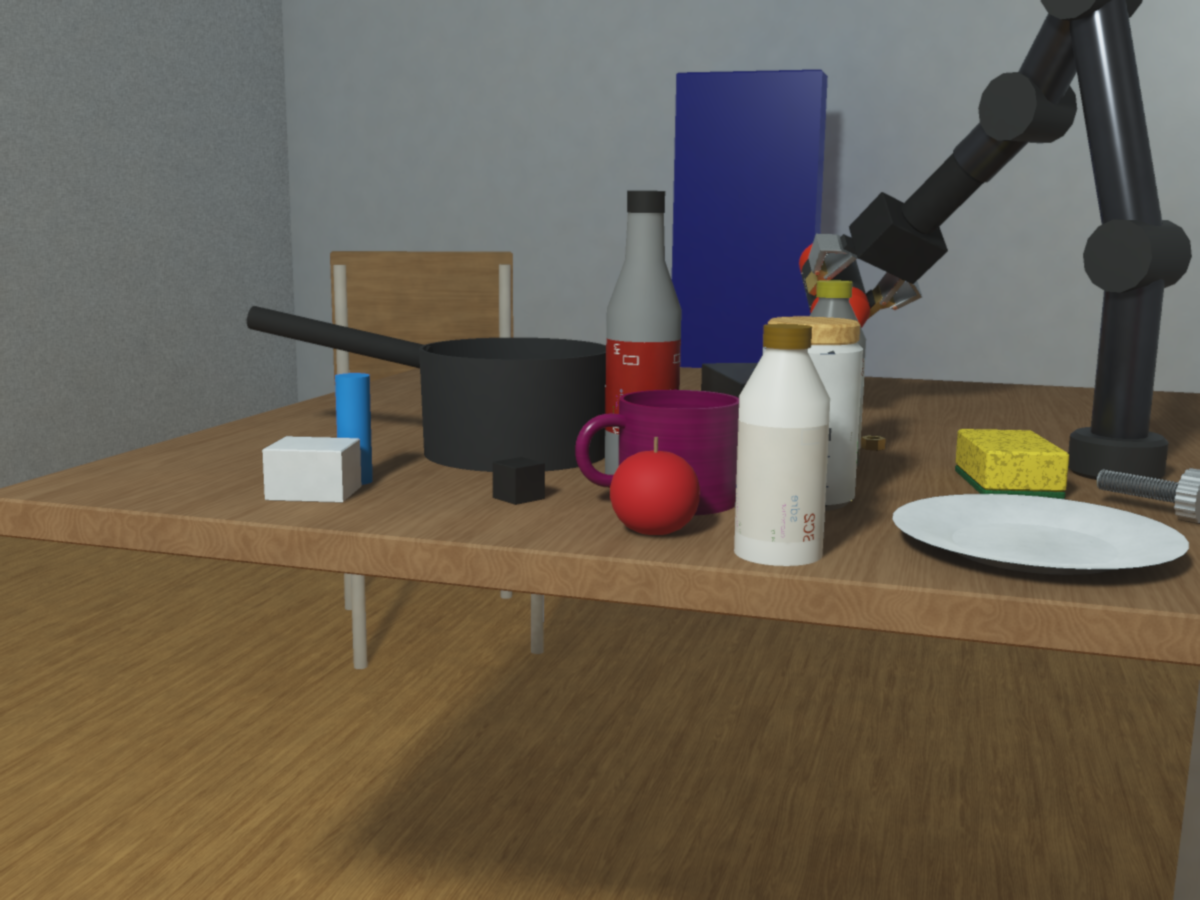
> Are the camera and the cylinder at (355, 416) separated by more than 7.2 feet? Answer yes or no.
No
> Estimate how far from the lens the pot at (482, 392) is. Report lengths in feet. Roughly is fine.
I'd estimate 3 feet.
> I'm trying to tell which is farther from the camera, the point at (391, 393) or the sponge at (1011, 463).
The farther one is the point at (391, 393).
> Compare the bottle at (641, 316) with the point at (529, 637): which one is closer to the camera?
That's the bottle at (641, 316).
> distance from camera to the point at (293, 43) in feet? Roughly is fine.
The point at (293, 43) sits about 14 feet away.
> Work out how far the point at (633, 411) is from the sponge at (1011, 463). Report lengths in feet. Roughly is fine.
About 1 foot.
